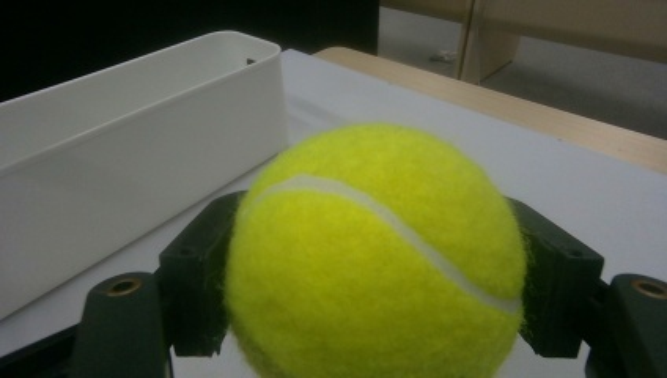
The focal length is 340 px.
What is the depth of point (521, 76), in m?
1.87
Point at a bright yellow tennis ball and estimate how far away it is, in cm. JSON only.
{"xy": [373, 281], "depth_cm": 4.9}
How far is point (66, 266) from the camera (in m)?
0.23
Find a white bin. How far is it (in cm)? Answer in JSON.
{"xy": [126, 140], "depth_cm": 21.7}
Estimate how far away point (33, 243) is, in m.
0.21
